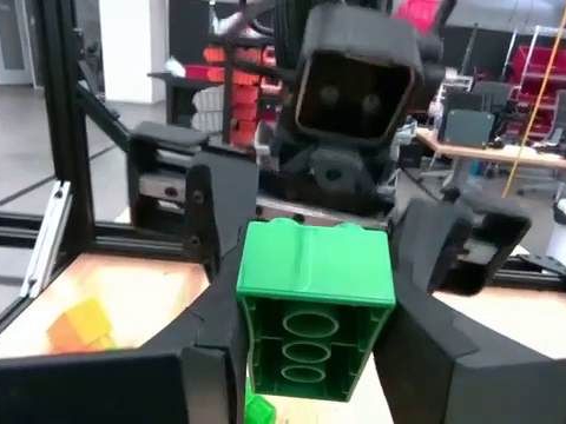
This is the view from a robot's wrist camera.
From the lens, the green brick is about 7.8 centimetres away.
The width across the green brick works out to 3.1 centimetres.
